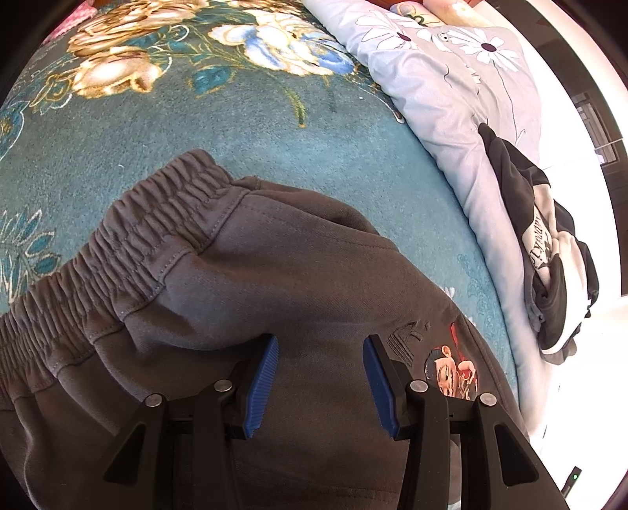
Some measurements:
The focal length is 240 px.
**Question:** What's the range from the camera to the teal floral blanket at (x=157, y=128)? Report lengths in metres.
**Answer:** 0.113 metres

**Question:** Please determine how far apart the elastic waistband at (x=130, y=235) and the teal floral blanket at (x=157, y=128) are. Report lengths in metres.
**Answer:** 0.096 metres

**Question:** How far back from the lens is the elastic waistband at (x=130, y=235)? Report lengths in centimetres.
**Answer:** 7.7 centimetres

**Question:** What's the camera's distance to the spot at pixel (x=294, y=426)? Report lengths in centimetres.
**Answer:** 11.6 centimetres

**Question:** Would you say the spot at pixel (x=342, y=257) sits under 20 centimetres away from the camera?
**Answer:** Yes

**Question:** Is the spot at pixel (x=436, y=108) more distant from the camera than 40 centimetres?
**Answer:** No

